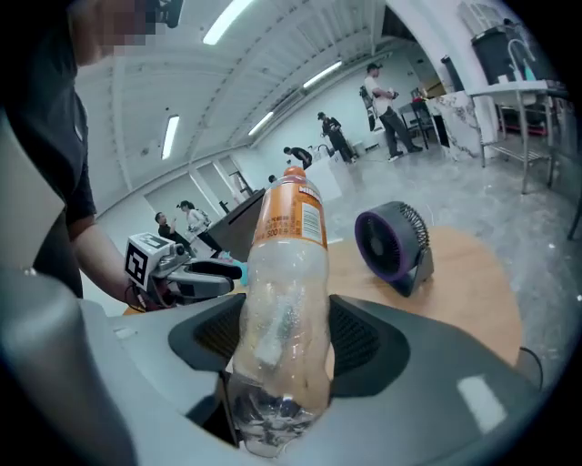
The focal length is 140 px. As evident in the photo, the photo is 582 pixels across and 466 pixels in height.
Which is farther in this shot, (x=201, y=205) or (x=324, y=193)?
(x=201, y=205)

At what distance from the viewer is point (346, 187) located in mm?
2239

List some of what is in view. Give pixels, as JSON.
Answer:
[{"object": "orange-capped bottle", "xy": [285, 274]}]

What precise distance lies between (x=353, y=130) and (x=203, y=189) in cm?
513.5

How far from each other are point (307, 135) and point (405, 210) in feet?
17.629

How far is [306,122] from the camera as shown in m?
4.106

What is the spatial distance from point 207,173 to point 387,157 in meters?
5.044

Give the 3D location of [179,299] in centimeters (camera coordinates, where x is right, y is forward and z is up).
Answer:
(-17.9, 17.4, -11.7)

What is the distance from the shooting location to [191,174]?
3530 millimetres

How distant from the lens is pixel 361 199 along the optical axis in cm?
161.2

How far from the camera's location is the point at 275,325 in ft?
0.232

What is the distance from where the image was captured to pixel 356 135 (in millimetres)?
3710

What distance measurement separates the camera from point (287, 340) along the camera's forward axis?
72 millimetres

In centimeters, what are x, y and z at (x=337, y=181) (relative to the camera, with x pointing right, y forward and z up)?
(76.6, 203.8, 73.7)

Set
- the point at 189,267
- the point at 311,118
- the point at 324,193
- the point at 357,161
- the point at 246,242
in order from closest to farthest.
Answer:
the point at 189,267 < the point at 246,242 < the point at 324,193 < the point at 357,161 < the point at 311,118

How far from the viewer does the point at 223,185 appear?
14.338 feet

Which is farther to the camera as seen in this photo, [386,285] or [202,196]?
[202,196]

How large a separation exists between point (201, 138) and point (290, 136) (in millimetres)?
3211
